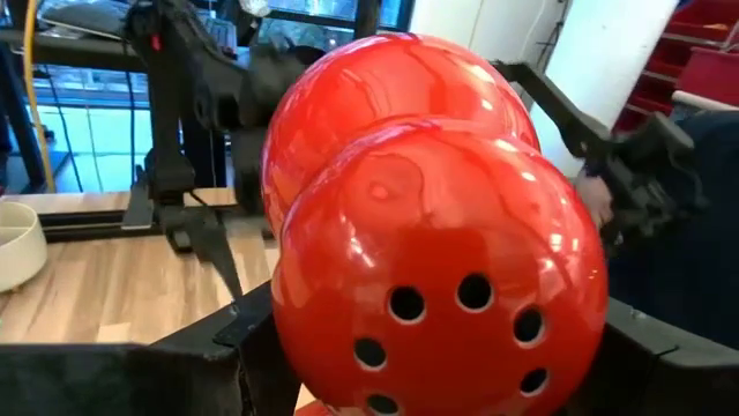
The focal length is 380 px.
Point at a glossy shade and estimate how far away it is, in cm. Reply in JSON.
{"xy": [437, 209], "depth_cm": 5.8}
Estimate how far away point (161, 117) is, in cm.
62.4
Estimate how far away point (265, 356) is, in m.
0.07
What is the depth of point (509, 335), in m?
0.06
